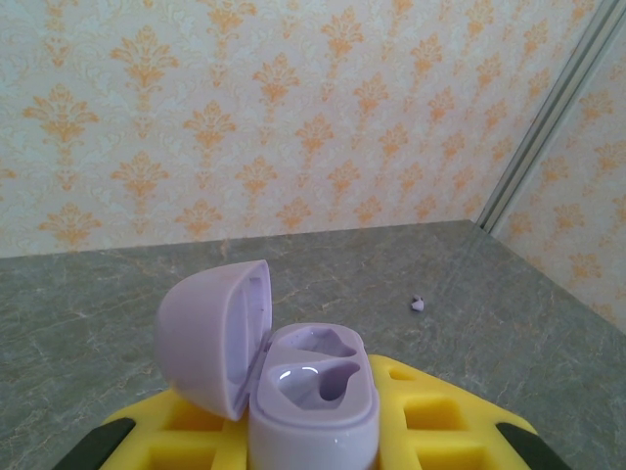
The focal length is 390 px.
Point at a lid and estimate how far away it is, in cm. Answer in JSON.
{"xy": [213, 317], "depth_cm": 5.9}
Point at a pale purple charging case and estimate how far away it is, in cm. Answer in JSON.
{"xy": [305, 381], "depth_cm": 6.9}
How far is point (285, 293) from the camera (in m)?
0.478
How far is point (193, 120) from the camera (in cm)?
42.5
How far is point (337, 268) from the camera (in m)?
0.549
